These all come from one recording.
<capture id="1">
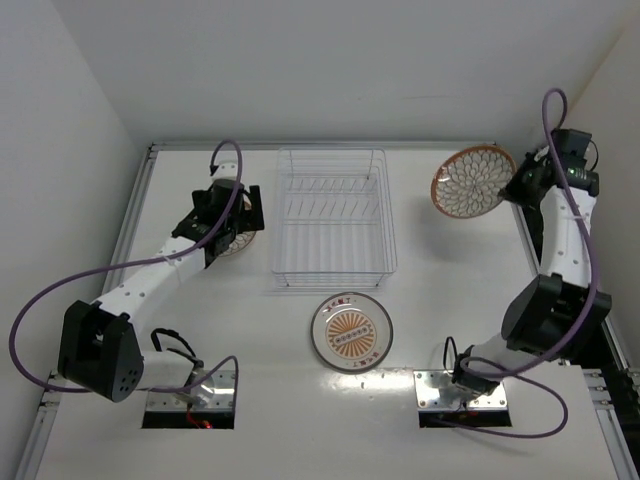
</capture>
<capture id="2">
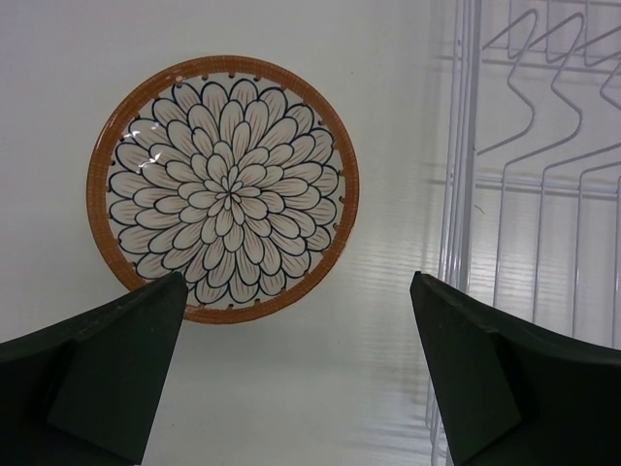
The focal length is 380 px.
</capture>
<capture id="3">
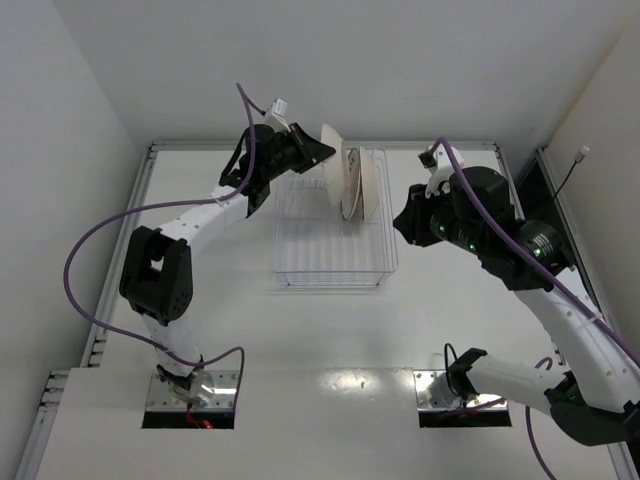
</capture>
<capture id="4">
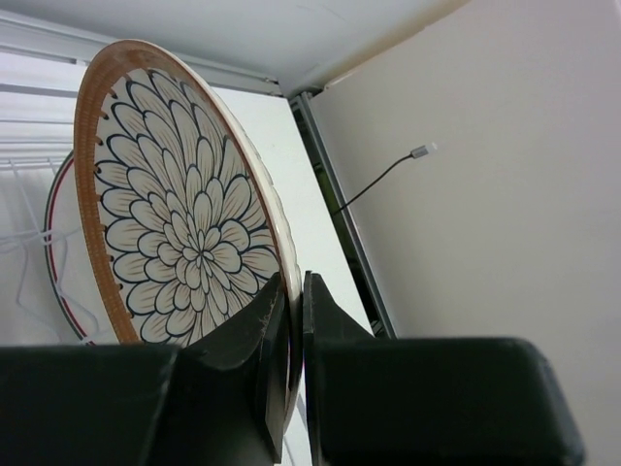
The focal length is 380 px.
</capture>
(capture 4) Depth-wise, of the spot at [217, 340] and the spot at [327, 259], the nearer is the spot at [217, 340].
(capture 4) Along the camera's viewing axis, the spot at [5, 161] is 0.324 m out.
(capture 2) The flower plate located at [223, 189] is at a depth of 0.311 m.
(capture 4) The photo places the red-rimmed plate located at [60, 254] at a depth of 0.335 m.
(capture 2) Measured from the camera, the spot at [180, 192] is 0.311 m away.
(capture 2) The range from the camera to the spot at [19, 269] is 0.315 m.
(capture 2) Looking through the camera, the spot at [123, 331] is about 0.100 m away.
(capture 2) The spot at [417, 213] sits 0.315 m from the camera.
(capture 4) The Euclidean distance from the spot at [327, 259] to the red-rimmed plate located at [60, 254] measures 0.440 m.
